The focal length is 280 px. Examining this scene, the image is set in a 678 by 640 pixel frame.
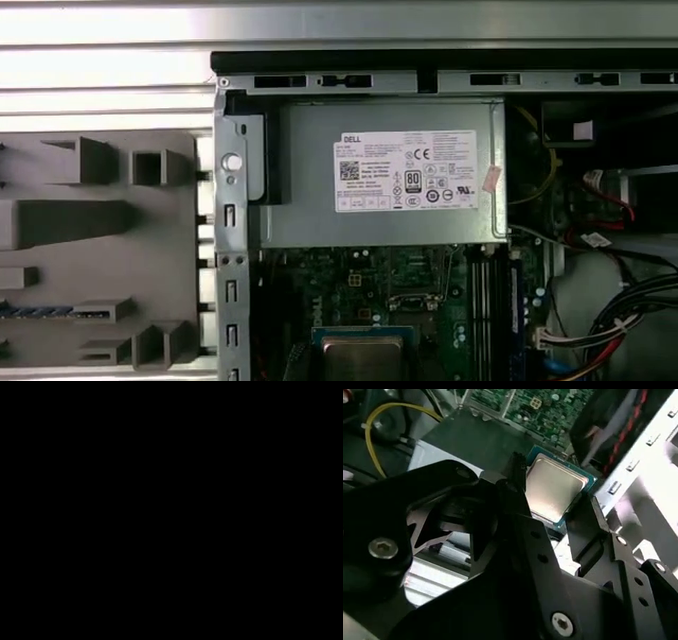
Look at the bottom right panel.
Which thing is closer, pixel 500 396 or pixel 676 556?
pixel 676 556

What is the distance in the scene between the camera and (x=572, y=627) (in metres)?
0.065

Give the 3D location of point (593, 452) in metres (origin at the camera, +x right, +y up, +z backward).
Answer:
(0.062, 0.047, -0.206)

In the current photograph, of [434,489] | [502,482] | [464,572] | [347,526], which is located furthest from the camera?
[464,572]

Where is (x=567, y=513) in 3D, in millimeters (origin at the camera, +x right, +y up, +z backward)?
(32, 0, -157)

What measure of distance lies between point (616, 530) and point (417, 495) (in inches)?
13.36

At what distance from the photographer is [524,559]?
7.8 centimetres

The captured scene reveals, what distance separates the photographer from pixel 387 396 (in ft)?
1.139

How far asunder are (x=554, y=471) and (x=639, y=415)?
0.301ft

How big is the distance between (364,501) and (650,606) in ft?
0.294

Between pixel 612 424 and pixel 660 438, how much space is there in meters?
0.034

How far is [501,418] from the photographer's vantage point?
1.111 ft

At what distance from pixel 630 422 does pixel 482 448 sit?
12.8 centimetres

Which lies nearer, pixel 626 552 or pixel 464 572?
pixel 626 552

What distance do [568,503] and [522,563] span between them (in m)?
0.084

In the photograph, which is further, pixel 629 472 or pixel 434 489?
pixel 629 472

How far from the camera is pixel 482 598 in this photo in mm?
71

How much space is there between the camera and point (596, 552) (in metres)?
0.125

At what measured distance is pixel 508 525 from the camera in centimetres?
9.3

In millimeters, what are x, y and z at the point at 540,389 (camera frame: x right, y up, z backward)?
(35, 144, -316)

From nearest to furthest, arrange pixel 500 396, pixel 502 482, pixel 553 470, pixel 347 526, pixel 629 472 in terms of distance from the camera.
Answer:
pixel 347 526 → pixel 502 482 → pixel 553 470 → pixel 629 472 → pixel 500 396

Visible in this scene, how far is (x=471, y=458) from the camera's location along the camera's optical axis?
0.231 m

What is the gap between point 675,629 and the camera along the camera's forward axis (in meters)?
0.097
